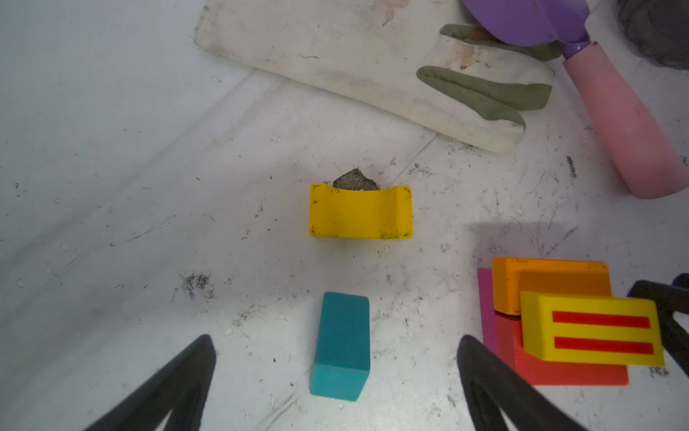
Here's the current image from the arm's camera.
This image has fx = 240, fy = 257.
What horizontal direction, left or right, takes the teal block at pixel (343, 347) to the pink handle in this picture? right
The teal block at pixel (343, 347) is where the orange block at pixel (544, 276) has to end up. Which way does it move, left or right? left
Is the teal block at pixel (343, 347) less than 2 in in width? yep
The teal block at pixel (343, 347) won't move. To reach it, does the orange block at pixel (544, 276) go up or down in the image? down
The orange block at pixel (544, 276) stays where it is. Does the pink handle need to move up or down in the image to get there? down
